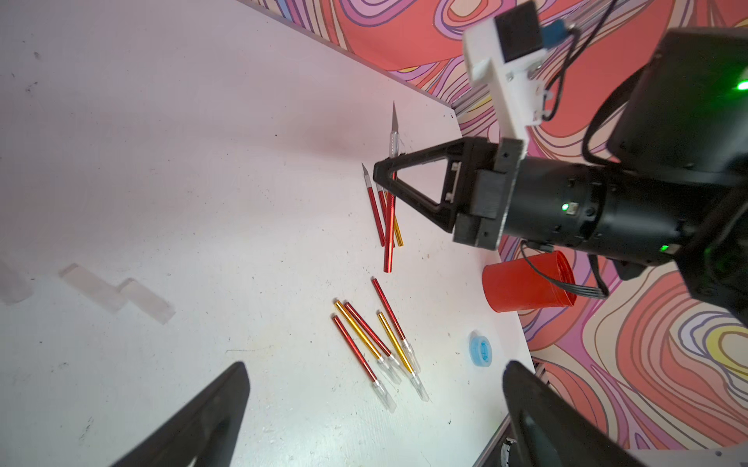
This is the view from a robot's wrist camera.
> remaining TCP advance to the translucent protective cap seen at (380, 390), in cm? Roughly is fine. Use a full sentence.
Only counting the approach direction, the translucent protective cap seen at (380, 390) is forward of the fingertip plane by 15 centimeters.
